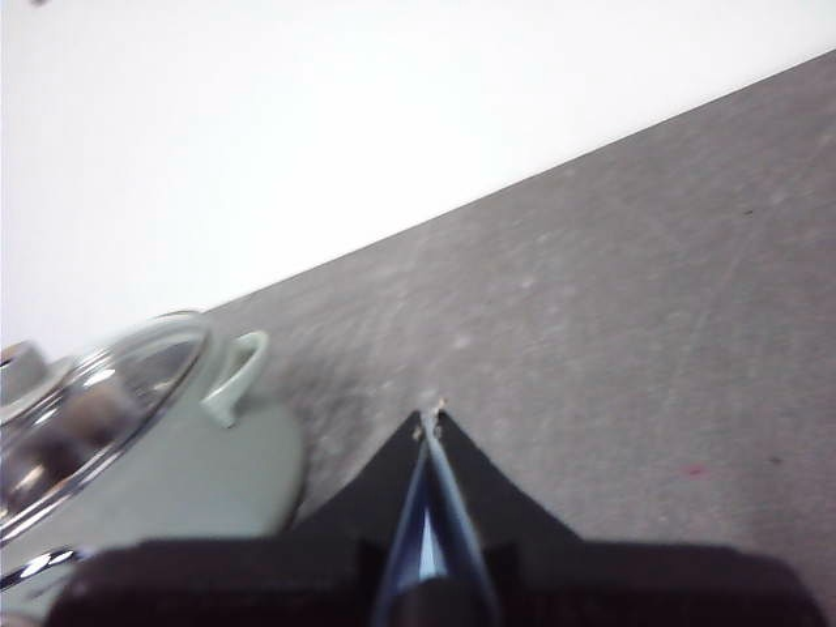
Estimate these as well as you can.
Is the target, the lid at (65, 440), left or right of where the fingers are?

Left.

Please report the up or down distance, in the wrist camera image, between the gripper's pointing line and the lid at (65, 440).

Down by 19.4 centimetres.

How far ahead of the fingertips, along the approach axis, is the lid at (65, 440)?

28.7 centimetres.

